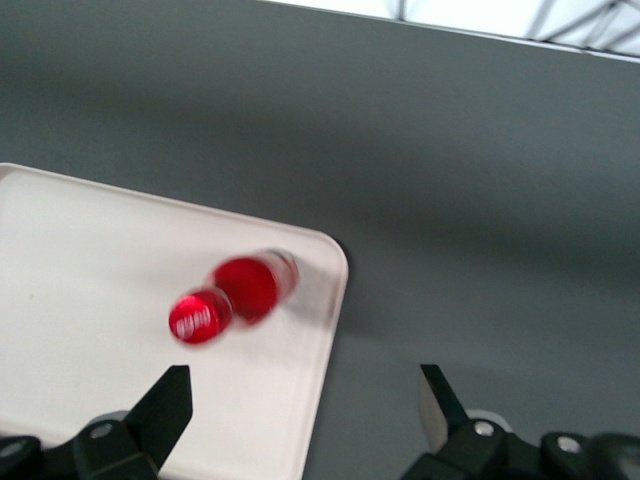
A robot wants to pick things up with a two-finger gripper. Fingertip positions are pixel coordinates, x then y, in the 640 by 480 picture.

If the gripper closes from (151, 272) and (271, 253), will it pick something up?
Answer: No

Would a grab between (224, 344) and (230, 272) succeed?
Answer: Yes

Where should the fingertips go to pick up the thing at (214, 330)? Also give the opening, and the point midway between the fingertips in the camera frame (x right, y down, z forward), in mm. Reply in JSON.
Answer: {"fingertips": [[194, 271], [236, 345]], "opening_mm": 51, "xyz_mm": [-66, 41, 232]}

